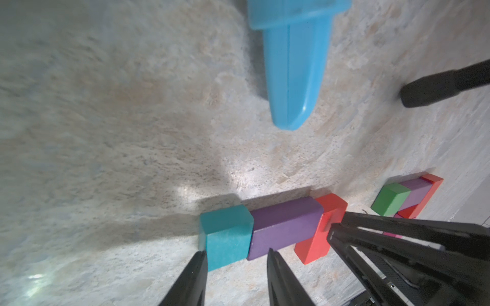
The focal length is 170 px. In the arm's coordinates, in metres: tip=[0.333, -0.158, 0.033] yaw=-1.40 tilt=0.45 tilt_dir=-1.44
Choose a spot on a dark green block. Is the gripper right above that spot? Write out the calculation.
Dark green block: at (393, 193)
Spot straight below the gripper: (234, 248)
Offset right in the image: about 0.181 m
Offset up in the image: about -0.025 m, after correcting for the viewing angle (in raw pixels, the point is above the landing spot)
Image right, in the arm's axes = (cos(yaw), sin(yaw)) = (cos(-1.40), sin(-1.40)) = (0.170, -0.985)
Image up, in the arm's axes = (-sin(yaw), cos(yaw)) = (0.985, 0.170)
Move = offset right * image right + offset up * image up = 0.181 * (0.170, -0.985) + (-0.025) * (0.985, 0.170) = (0.006, -0.183) m
Goal = tip + move = (0.333, -0.158) + (0.006, -0.183) = (0.339, -0.341) m
Distance to move = sqrt(0.006^2 + (-0.183)^2) = 0.183 m
Lined up (within 0.02 m)? 0.183 >= 0.02, so no
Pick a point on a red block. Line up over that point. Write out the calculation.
Red block: at (312, 249)
Spot straight below the gripper: (234, 248)
Offset right in the image: about 0.071 m
Offset up in the image: about -0.042 m
Image right, in the arm's axes = (cos(yaw), sin(yaw)) = (cos(-1.40), sin(-1.40)) = (0.170, -0.985)
Image up, in the arm's axes = (-sin(yaw), cos(yaw)) = (0.985, 0.170)
Move = offset right * image right + offset up * image up = 0.071 * (0.170, -0.985) + (-0.042) * (0.985, 0.170) = (-0.029, -0.077) m
Goal = tip + move = (0.333, -0.158) + (-0.029, -0.077) = (0.304, -0.235) m
Distance to move = sqrt((-0.029)^2 + (-0.077)^2) = 0.082 m
Lined up before moving (within 0.02 m)? 0.082 >= 0.02, so no
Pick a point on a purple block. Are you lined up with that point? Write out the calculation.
Purple block: at (284, 222)
Spot straight below the gripper: (234, 248)
Offset right in the image: about 0.035 m
Offset up in the image: about 0.004 m
Image right, in the arm's axes = (cos(yaw), sin(yaw)) = (cos(-1.40), sin(-1.40)) = (0.170, -0.985)
Image up, in the arm's axes = (-sin(yaw), cos(yaw)) = (0.985, 0.170)
Move = offset right * image right + offset up * image up = 0.035 * (0.170, -0.985) + 0.004 * (0.985, 0.170) = (0.010, -0.034) m
Goal = tip + move = (0.333, -0.158) + (0.010, -0.034) = (0.343, -0.192) m
Distance to move = sqrt(0.010^2 + (-0.034)^2) = 0.035 m
Lined up (within 0.02 m)? 0.035 >= 0.02, so no
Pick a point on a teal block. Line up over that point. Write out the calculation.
Teal block: at (227, 224)
Spot straight below the gripper: (234, 248)
Offset right in the image: about -0.002 m
Offset up in the image: about 0.016 m
Image right, in the arm's axes = (cos(yaw), sin(yaw)) = (cos(-1.40), sin(-1.40)) = (0.170, -0.985)
Image up, in the arm's axes = (-sin(yaw), cos(yaw)) = (0.985, 0.170)
Move = offset right * image right + offset up * image up = -0.002 * (0.170, -0.985) + 0.016 * (0.985, 0.170) = (0.015, 0.005) m
Goal = tip + move = (0.333, -0.158) + (0.015, 0.005) = (0.348, -0.153) m
Distance to move = sqrt(0.015^2 + 0.005^2) = 0.016 m
Lined up before moving (within 0.02 m)? 0.016 < 0.02, so yes
